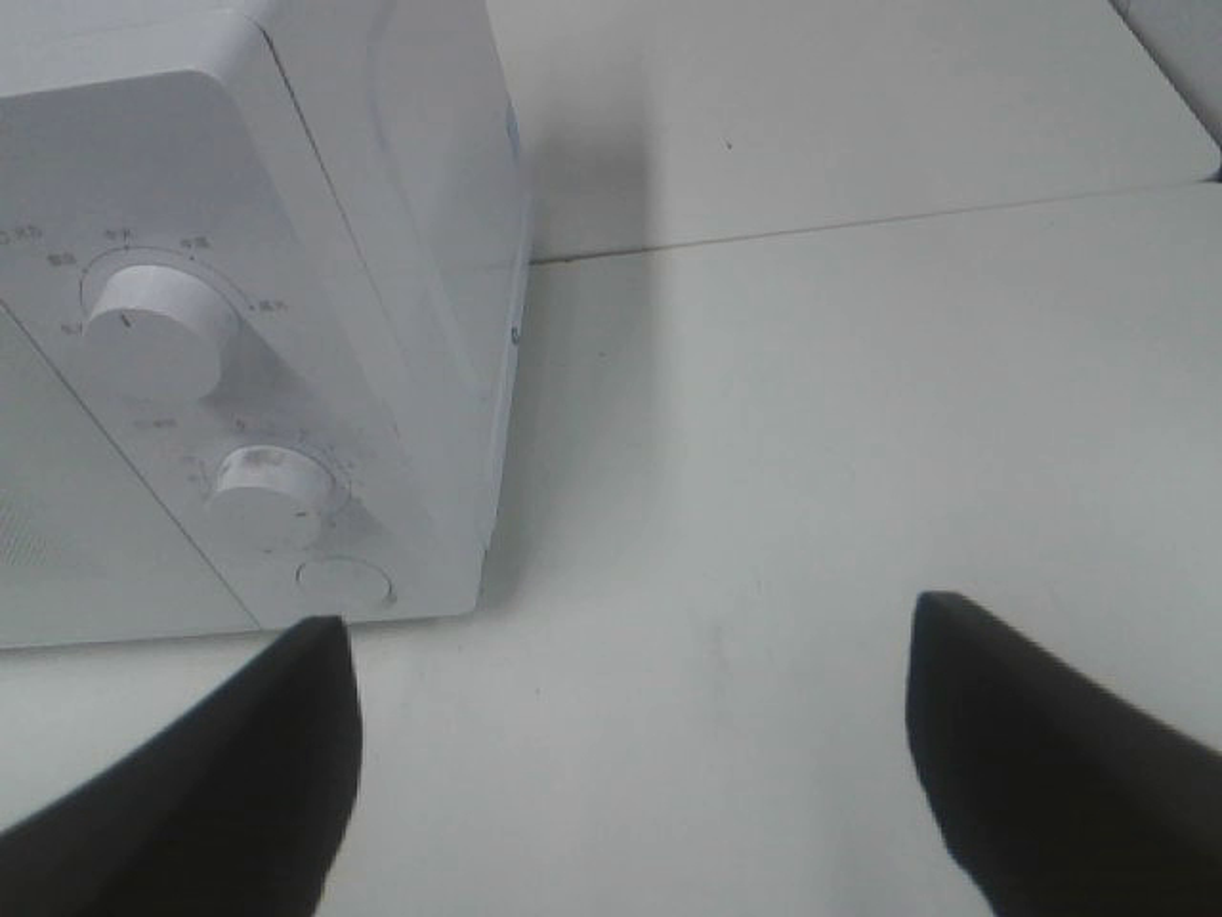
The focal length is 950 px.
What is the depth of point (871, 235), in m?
0.554
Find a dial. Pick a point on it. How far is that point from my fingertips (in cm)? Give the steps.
Where the fingertips would meet: at (652, 745), depth ≈ 11.6 cm
Dial: at (159, 329), depth ≈ 25.3 cm
Ahead = object depth − fingertip depth = 25.3 − 11.6 = 13.7 cm
Right of the fingertips ≈ -12.4 cm
Down from the fingertips ≈ -6.4 cm
Total distance = √(ahead² + right² + down²) = √(13.7² + (-12.4)² + (-6.4)²) = 19.6 cm
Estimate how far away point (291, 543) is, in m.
0.318
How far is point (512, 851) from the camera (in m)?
0.332
